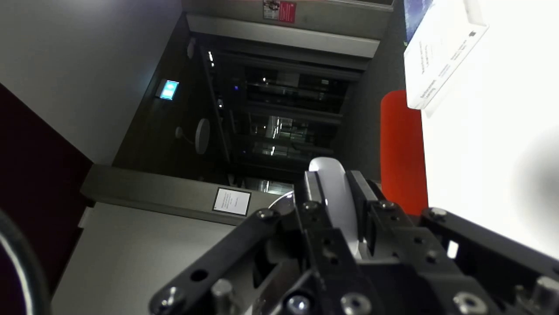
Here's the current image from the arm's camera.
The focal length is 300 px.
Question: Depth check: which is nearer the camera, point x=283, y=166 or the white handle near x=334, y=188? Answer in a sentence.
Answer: Comparing point x=283, y=166 with the white handle near x=334, y=188, the nearer to the camera is the white handle near x=334, y=188.

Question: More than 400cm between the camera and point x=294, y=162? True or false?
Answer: True.

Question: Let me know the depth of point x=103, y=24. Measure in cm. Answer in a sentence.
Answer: The range from the camera to point x=103, y=24 is 253.0cm.

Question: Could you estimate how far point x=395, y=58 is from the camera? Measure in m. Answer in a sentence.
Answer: The distance between the lens and point x=395, y=58 is 3.074m.

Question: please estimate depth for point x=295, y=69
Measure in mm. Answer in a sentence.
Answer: From the lens, point x=295, y=69 is about 4643mm away.

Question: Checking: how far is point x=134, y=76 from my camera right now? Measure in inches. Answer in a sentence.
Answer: From where the picture was taken, point x=134, y=76 is about 121.5in away.

